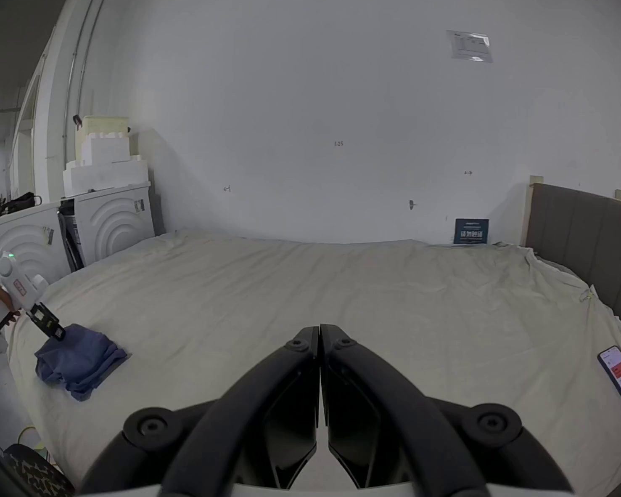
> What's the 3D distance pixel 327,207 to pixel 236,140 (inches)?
24.6 inches
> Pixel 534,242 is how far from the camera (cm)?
71.6 centimeters
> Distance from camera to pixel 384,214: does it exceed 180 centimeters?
No
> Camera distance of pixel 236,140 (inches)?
46.3 inches
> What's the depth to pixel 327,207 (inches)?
45.1 inches
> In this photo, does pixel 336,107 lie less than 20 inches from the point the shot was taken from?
No
